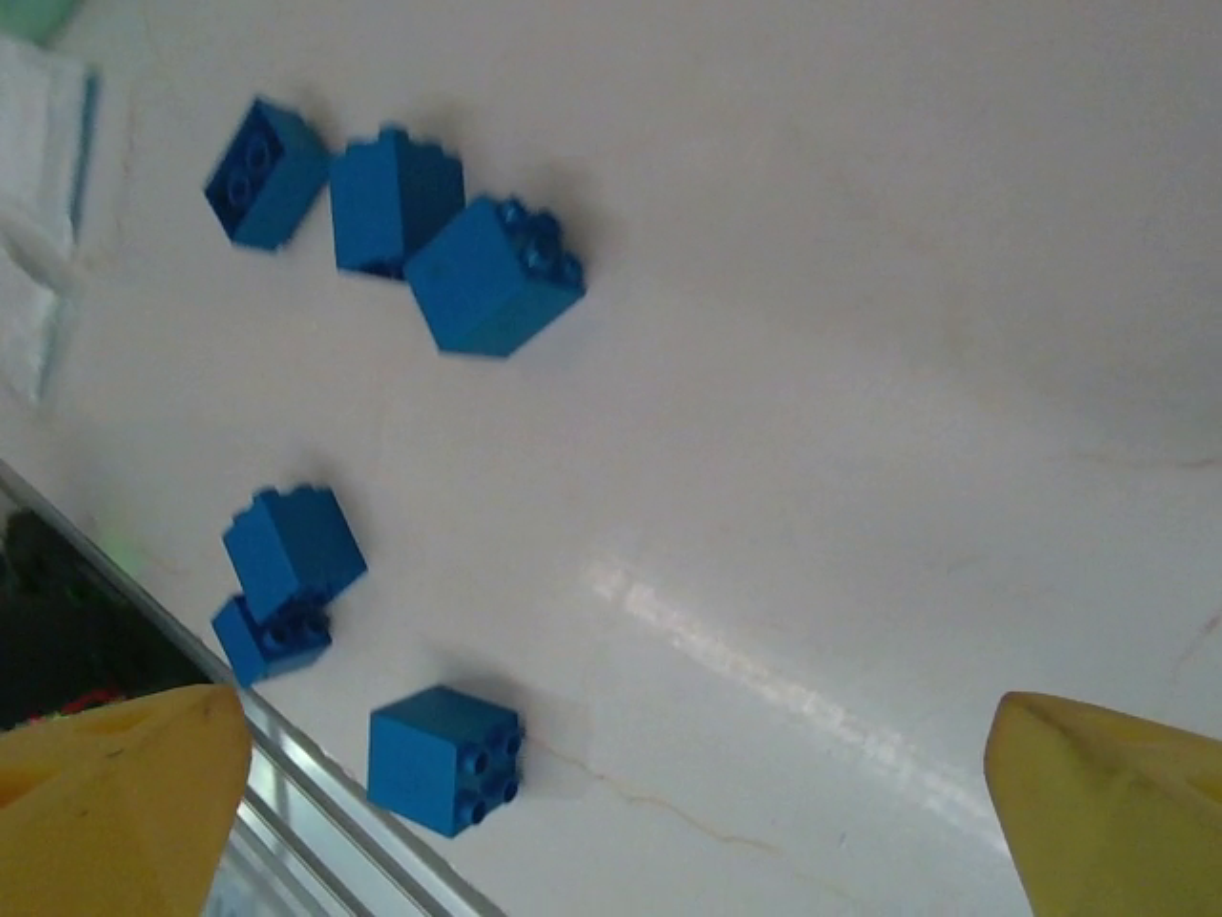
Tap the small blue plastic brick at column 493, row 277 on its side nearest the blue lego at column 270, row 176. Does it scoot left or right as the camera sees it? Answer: Right
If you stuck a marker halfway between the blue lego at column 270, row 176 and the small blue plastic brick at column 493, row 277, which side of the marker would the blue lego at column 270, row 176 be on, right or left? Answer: Left
